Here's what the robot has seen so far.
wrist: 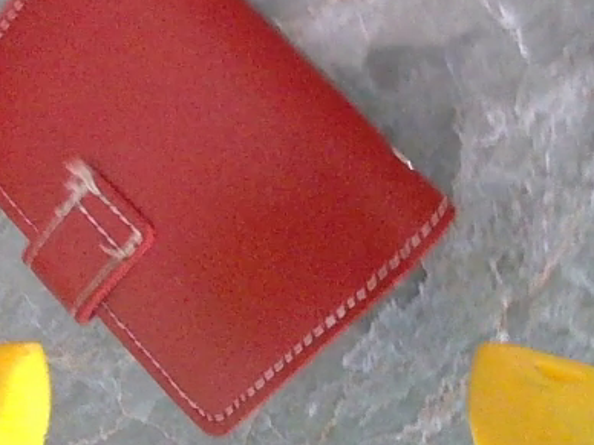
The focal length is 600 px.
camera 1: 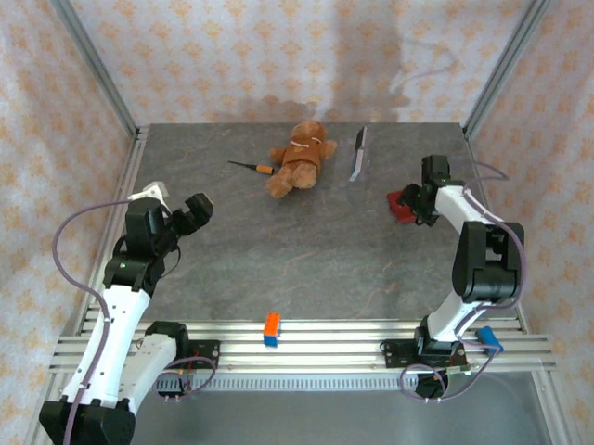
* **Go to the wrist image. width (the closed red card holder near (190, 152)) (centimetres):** 10.3
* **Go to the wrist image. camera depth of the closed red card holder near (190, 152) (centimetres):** 12.8
